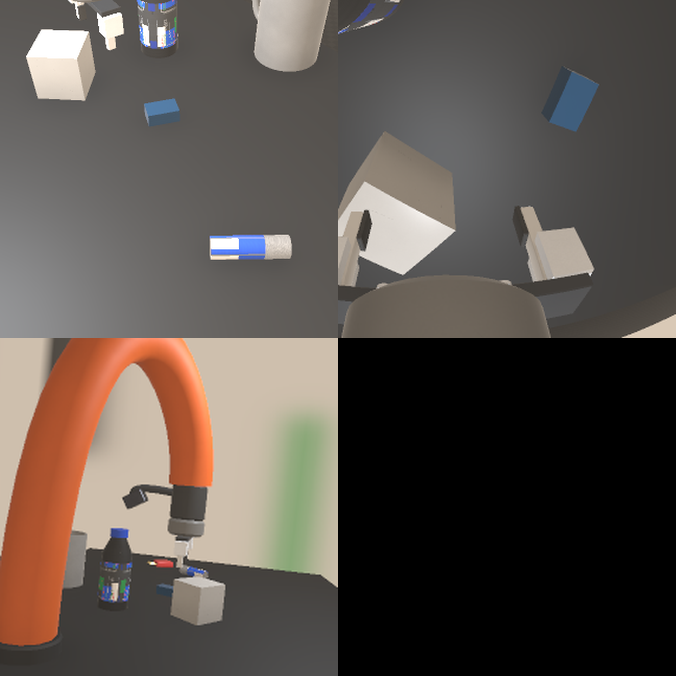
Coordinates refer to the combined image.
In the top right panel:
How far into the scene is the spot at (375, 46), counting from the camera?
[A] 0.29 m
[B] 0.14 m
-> [B]
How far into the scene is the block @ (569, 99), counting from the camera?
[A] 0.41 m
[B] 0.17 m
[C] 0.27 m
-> [B]
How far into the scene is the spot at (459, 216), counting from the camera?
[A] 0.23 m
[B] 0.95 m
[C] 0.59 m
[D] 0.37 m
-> [A]
